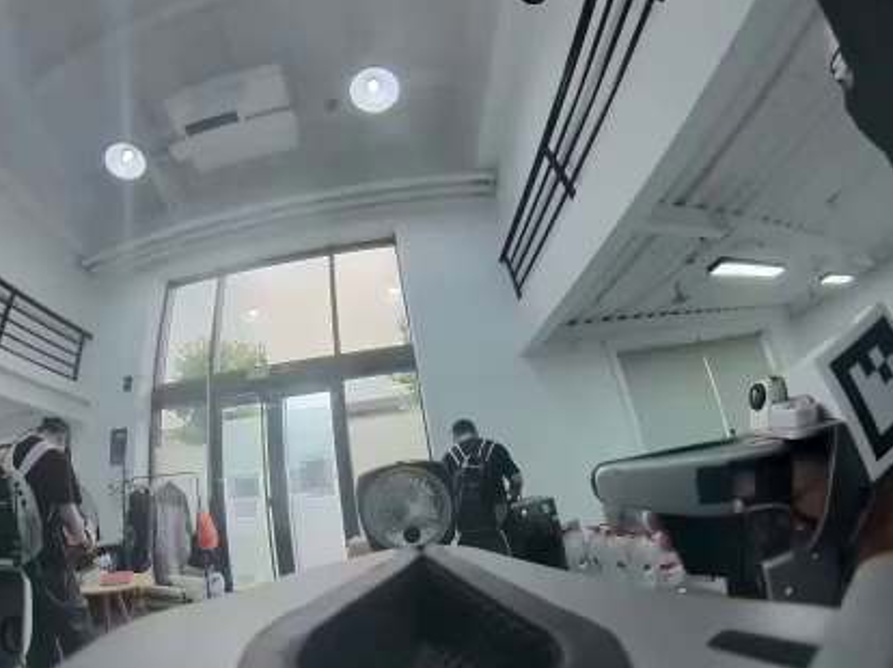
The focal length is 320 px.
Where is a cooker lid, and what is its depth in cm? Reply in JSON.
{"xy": [408, 505], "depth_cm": 83.7}
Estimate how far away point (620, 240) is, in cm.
181.0
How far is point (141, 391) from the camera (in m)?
3.410
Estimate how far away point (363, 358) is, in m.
3.774
